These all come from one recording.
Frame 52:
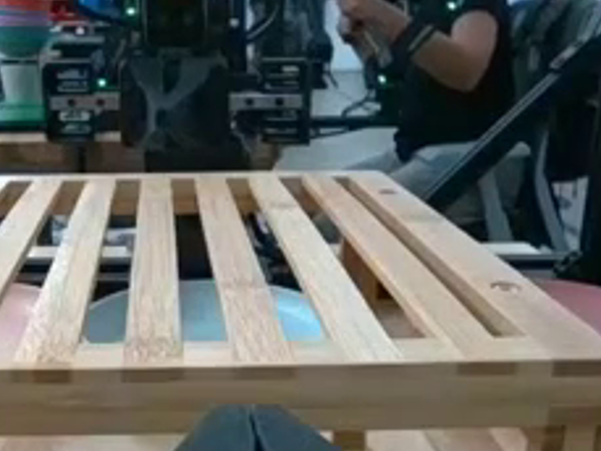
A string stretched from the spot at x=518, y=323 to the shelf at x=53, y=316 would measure 13 centimetres.
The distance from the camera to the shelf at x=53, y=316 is 23 centimetres.
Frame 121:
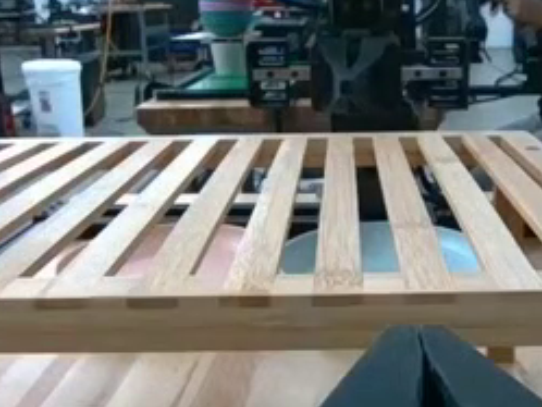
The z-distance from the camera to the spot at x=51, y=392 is 50 centimetres.
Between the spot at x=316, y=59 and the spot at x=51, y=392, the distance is 31 centimetres.
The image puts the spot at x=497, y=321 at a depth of 20 centimetres.
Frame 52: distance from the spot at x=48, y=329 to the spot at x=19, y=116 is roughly 179 centimetres
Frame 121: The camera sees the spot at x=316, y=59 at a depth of 56 centimetres.
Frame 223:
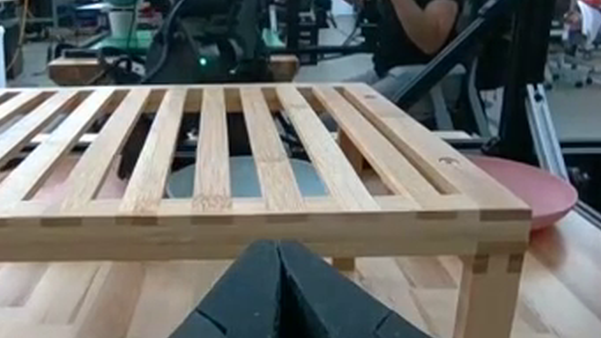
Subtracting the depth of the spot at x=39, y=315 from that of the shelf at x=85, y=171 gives -18 centimetres.
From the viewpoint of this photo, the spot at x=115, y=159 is 27 centimetres away.
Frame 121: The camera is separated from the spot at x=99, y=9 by 541 centimetres.
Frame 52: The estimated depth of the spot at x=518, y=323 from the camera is 24 centimetres.
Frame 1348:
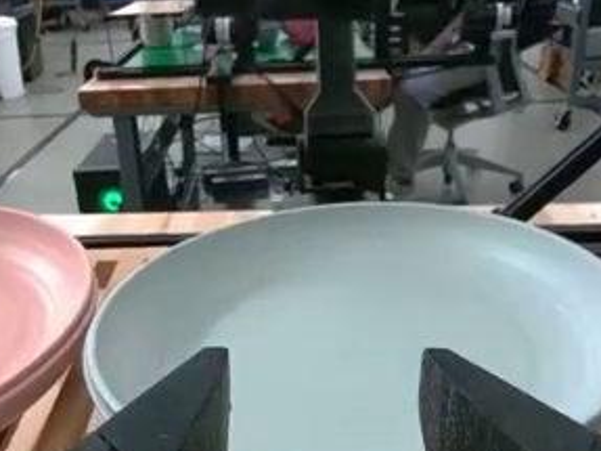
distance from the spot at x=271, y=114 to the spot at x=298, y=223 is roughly 144 centimetres
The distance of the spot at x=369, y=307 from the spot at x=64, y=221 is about 64 centimetres.
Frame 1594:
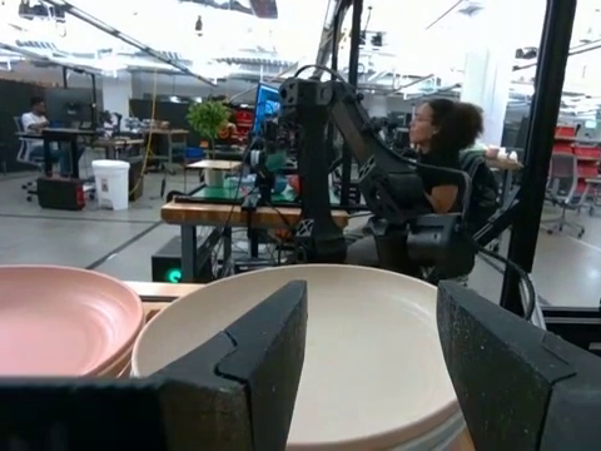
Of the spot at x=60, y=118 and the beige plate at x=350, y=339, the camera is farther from the spot at x=60, y=118.
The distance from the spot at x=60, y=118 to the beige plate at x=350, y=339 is 578 centimetres.
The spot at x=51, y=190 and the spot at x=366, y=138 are 484 centimetres apart.
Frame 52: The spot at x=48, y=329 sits 22 centimetres from the camera.
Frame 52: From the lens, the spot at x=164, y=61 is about 57 centimetres away.
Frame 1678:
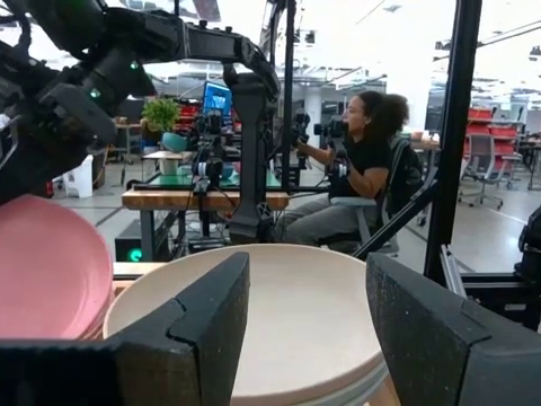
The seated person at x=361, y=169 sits 196 centimetres from the camera.
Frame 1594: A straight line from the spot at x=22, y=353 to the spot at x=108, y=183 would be 483 centimetres long.
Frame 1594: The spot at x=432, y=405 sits 20 centimetres from the camera.
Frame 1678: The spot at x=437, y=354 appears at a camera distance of 7 centimetres.
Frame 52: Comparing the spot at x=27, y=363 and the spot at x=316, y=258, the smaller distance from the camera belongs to the spot at x=27, y=363.
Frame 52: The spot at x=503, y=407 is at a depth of 22 centimetres.
